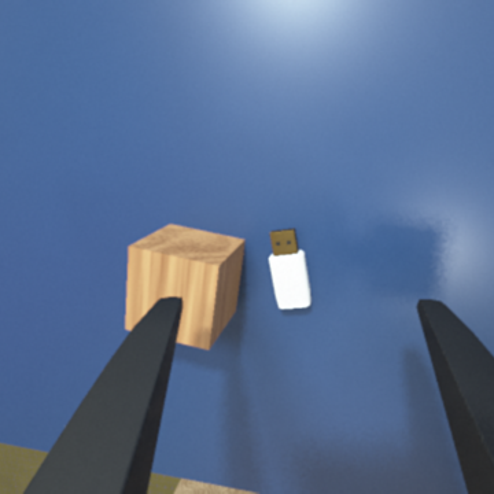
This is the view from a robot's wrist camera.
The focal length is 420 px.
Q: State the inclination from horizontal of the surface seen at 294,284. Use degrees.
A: 1
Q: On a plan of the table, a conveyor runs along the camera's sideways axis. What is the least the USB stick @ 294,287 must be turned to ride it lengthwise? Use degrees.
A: 79
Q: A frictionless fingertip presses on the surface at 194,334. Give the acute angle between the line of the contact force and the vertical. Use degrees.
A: 0
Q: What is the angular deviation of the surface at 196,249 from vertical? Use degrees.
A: 0
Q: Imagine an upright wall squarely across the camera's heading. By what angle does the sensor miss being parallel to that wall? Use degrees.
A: 67
